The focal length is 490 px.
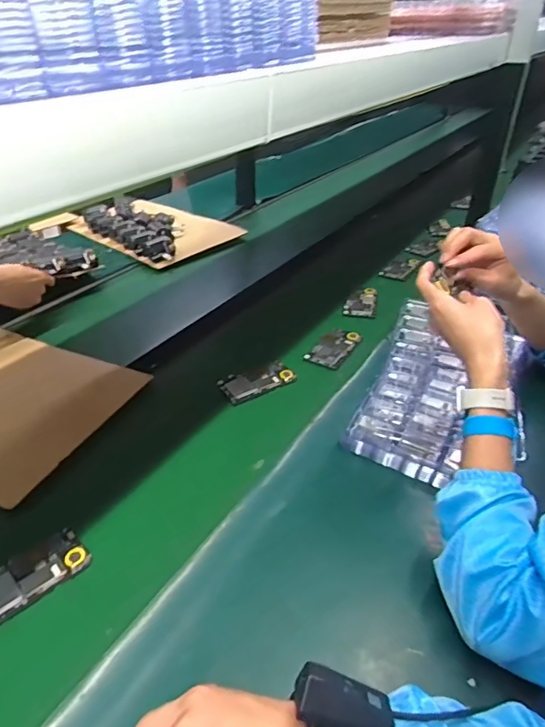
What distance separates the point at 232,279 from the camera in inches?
49.55

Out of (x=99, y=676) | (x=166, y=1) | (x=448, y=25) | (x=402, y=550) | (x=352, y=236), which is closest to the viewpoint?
(x=166, y=1)

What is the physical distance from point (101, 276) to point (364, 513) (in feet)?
2.755

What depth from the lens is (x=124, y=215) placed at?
55.80 inches

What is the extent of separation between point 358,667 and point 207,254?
38.86 inches

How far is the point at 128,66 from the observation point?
317 millimetres

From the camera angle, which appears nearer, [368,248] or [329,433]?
[329,433]

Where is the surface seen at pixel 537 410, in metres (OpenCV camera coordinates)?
(0.437, 0.077, 0.811)

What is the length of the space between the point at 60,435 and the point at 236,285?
2.016ft

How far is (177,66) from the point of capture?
0.352 meters

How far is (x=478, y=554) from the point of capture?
456 mm

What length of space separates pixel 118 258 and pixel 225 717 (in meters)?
1.068

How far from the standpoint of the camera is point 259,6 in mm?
409

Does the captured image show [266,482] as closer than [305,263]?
Yes

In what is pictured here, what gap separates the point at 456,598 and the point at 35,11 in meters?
0.557

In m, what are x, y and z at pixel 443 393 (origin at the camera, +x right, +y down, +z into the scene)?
(0.262, 0.046, 0.755)

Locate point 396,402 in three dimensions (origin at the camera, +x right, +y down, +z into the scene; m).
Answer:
(0.185, 0.058, 0.734)

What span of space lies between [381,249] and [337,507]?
772 millimetres

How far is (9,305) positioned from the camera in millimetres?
921

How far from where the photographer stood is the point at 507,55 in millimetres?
1040

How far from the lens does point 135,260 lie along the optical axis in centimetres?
120.4

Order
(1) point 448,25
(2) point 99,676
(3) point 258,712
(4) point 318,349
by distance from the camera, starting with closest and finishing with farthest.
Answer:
(3) point 258,712 → (2) point 99,676 → (4) point 318,349 → (1) point 448,25

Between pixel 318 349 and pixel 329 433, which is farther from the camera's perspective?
pixel 318 349
